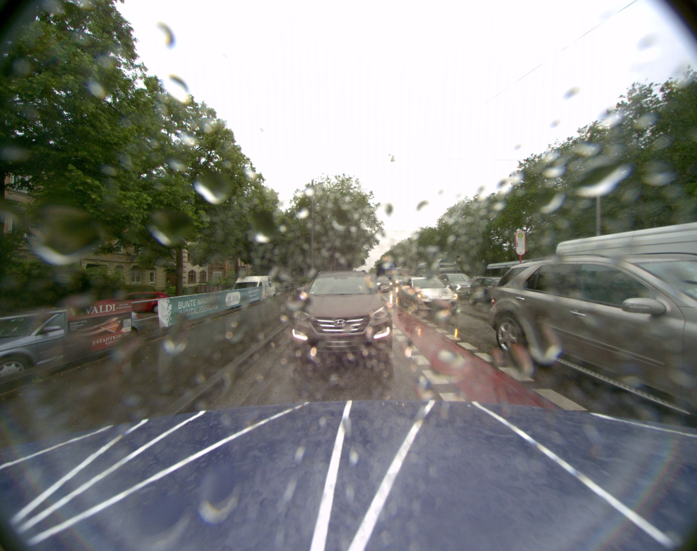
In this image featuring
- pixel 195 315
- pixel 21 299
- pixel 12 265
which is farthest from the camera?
pixel 21 299

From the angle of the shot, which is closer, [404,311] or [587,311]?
[587,311]

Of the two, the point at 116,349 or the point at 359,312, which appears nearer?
the point at 359,312

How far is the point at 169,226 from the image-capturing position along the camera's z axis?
12.8m

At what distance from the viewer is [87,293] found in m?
18.1

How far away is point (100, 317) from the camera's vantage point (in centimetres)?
450

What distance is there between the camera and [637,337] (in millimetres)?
2451

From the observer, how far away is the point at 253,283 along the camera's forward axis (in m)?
18.6

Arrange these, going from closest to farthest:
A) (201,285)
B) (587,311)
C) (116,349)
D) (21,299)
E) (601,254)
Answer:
(587,311) < (116,349) < (601,254) < (21,299) < (201,285)

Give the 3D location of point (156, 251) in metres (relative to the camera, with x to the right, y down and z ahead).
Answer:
(-9.21, -1.29, 11.63)

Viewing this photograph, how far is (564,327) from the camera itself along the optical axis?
324 centimetres

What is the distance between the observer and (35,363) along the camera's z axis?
16.5 ft

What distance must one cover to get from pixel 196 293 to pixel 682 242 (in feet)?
130

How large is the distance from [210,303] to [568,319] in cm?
902

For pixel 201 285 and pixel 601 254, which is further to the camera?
pixel 201 285

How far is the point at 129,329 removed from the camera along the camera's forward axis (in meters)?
5.08

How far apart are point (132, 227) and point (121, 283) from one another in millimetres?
16902

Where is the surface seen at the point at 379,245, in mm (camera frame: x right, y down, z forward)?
(5903, -6640, 49272)

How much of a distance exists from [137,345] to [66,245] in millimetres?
28640

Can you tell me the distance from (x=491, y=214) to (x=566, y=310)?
59.6m

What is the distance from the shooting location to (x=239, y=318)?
33.9ft

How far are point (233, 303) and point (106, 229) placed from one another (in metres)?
4.67

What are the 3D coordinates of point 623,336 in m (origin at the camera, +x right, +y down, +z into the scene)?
(2.86, 0.60, 2.55)
